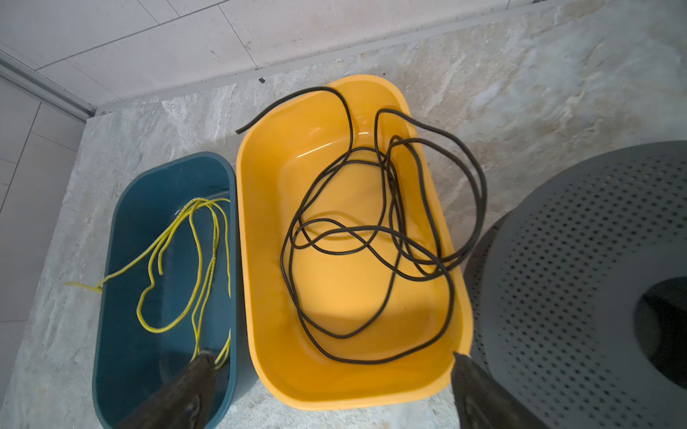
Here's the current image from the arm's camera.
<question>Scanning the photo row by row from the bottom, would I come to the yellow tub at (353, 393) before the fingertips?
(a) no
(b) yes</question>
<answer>b</answer>
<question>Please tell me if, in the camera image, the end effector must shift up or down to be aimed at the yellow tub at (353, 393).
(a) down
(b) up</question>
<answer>a</answer>
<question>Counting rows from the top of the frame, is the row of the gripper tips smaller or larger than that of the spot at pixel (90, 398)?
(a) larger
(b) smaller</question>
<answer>b</answer>
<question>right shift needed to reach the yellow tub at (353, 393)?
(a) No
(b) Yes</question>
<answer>b</answer>
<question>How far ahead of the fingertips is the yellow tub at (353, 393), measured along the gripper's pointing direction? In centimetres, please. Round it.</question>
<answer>4 cm</answer>
